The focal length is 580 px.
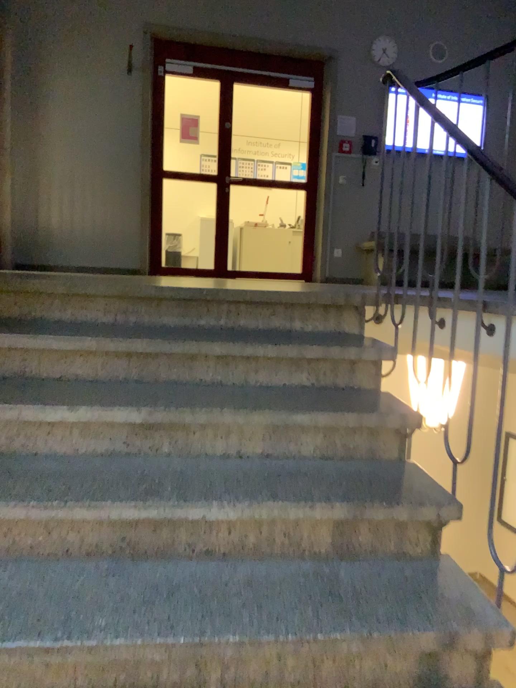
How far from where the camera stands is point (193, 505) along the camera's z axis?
1.44 meters

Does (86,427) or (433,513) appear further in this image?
(86,427)

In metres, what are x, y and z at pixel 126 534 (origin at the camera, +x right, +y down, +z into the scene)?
(-0.33, 0.51, 1.47)

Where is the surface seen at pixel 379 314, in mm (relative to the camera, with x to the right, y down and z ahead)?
(509, -92, 2400)

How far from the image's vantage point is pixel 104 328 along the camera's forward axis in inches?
79.5

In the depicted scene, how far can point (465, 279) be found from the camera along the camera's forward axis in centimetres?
223

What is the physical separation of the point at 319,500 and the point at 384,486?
21 cm

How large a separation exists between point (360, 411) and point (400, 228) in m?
0.85

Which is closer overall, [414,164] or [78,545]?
[78,545]

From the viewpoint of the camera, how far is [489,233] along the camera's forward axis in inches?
85.8

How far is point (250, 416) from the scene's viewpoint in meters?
1.77

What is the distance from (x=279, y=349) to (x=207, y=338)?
0.26 meters

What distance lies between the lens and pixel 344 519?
148 cm

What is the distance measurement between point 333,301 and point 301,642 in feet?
4.52

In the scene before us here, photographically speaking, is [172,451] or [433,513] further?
[172,451]

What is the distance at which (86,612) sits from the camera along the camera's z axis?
1234 mm

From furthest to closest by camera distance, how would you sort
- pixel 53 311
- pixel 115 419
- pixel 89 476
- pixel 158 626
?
pixel 53 311
pixel 115 419
pixel 89 476
pixel 158 626

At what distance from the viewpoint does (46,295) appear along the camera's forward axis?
2.31 metres

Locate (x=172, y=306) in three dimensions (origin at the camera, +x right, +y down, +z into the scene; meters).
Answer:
(-0.34, -0.12, 2.29)

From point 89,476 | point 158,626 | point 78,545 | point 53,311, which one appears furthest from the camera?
point 53,311

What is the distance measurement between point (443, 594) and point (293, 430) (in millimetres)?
622

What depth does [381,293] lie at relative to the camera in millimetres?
2350

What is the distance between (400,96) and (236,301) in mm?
1038
